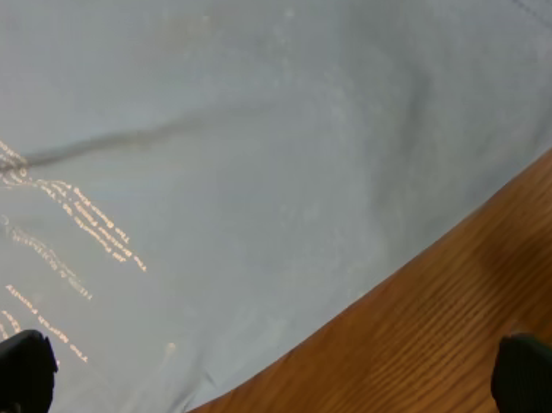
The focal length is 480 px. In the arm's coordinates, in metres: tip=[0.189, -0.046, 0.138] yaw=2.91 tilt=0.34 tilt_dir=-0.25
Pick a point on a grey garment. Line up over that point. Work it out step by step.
Grey garment: pixel (162, 121)
Where the gripper would land: (380, 135)
Offset right in the image: about -0.120 m
Offset up in the image: about -0.007 m, ignoring height (the point only appears above the landing spot because of the viewpoint)
Image right, in the arm's axes = (cos(yaw), sin(yaw)) = (cos(2.91), sin(2.91)) = (-0.973, 0.230)
Image up, in the arm's axes = (-sin(yaw), cos(yaw)) = (-0.230, -0.973)
Move = offset right * image right + offset up * image up = -0.120 * (-0.973, 0.230) + (-0.007) * (-0.230, -0.973) = (0.118, -0.021) m
Target = tip + move = (0.189, -0.046) + (0.118, -0.021) = (0.307, -0.067) m
Length of the move = sqrt(0.118^2 + (-0.021)^2) = 0.120 m
Already lined up (within 0.02 m)? 0.120 >= 0.02, so no
